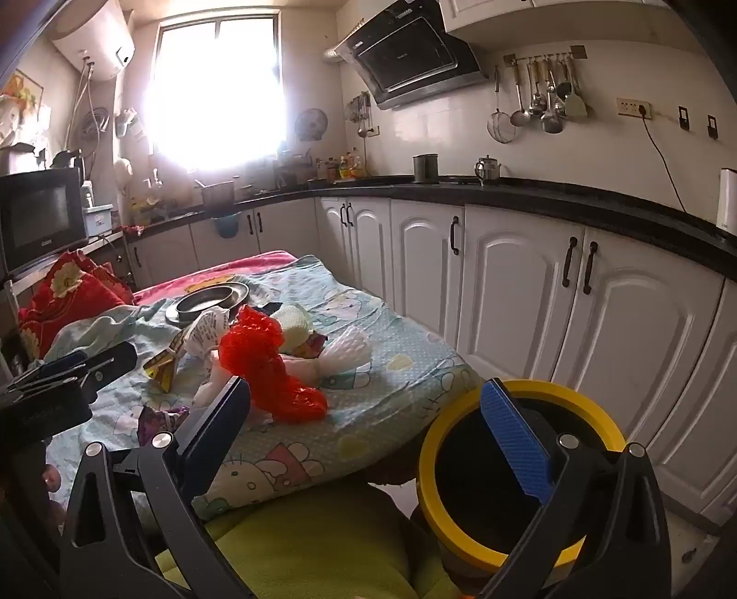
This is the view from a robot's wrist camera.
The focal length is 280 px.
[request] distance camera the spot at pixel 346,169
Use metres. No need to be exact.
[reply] 1.96 m.
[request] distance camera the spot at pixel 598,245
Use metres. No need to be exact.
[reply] 0.47 m.
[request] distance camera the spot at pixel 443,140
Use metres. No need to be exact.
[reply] 1.38 m.
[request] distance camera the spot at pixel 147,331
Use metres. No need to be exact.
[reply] 0.43 m.
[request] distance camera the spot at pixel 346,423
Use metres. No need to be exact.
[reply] 0.26 m.
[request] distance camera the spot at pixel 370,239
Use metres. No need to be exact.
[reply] 1.34 m.
